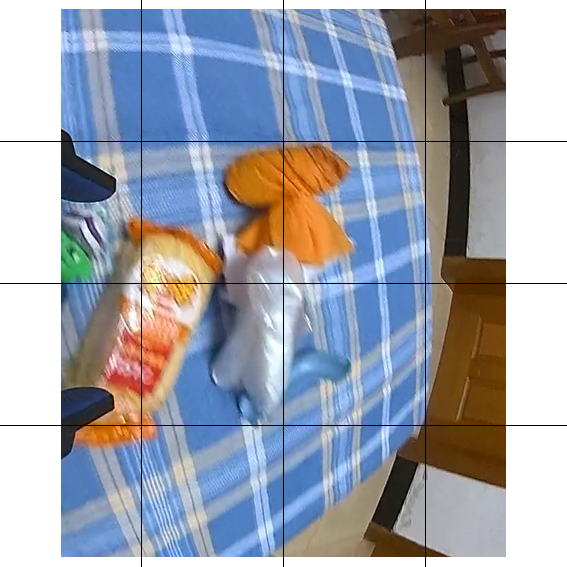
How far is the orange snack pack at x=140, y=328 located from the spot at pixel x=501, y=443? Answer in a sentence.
The orange snack pack at x=140, y=328 and the spot at pixel x=501, y=443 sit about 186.4cm from each other.

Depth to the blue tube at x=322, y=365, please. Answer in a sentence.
From where the picture was taken, the blue tube at x=322, y=365 is about 22.6cm away.

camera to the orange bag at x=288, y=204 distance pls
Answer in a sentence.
The camera is separated from the orange bag at x=288, y=204 by 18.0cm.

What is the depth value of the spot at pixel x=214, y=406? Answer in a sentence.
The spot at pixel x=214, y=406 appears at a camera distance of 18.7cm.

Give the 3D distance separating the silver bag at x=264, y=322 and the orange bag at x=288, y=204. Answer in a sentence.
Going straight from the silver bag at x=264, y=322 to the orange bag at x=288, y=204 covers 5.9cm.

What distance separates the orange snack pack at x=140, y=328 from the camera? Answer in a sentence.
From where the picture was taken, the orange snack pack at x=140, y=328 is about 13.6cm away.

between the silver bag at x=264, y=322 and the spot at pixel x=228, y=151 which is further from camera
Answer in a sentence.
Ranking the silver bag at x=264, y=322 and the spot at pixel x=228, y=151 by depth, the farther comes out as the spot at pixel x=228, y=151.

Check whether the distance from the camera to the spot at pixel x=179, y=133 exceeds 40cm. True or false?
False.

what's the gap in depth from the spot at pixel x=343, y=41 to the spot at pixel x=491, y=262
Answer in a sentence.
The range offset of the spot at pixel x=491, y=262 beyond the spot at pixel x=343, y=41 is 135.1cm.

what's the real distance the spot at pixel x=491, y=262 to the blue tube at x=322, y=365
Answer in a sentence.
The actual distance between the spot at pixel x=491, y=262 and the blue tube at x=322, y=365 is close to 171.5cm.

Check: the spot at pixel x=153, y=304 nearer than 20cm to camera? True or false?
True.

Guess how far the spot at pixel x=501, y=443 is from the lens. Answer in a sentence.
In this image, the depth of the spot at pixel x=501, y=443 is roughly 145.3cm.

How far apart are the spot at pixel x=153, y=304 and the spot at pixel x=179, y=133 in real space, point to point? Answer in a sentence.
The spot at pixel x=179, y=133 lies at a distance from the spot at pixel x=153, y=304 of about 8.6cm.

